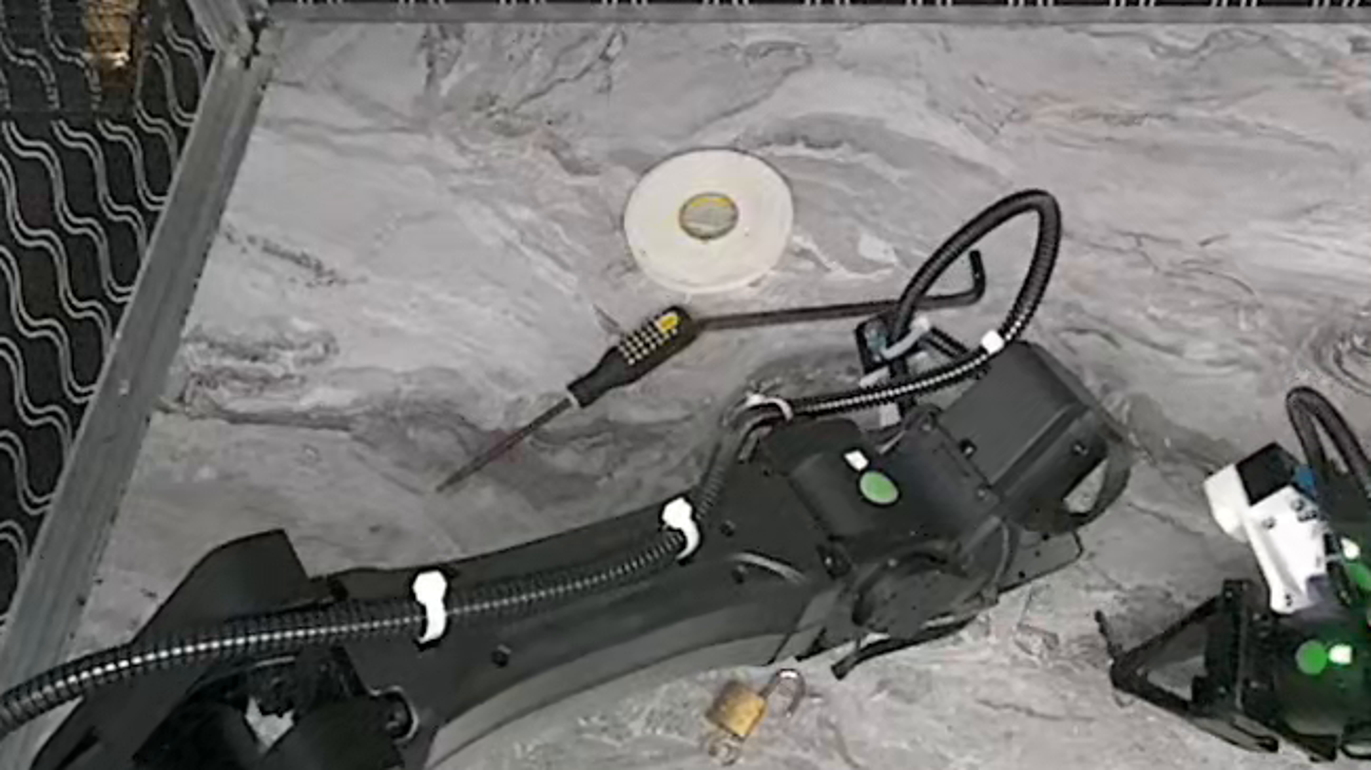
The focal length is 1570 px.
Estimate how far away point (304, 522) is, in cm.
96.5
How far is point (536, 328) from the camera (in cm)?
104.8
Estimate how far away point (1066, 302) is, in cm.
105.6
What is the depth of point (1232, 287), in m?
1.070
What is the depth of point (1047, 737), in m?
0.880
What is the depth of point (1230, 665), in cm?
72.8
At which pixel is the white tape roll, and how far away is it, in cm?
(711, 222), 108.6 cm
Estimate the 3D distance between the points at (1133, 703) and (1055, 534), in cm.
19.8
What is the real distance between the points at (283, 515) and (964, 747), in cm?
43.9
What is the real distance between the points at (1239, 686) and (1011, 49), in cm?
59.0
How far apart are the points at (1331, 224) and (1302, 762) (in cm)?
38.8
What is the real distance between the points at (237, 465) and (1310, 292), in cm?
70.0
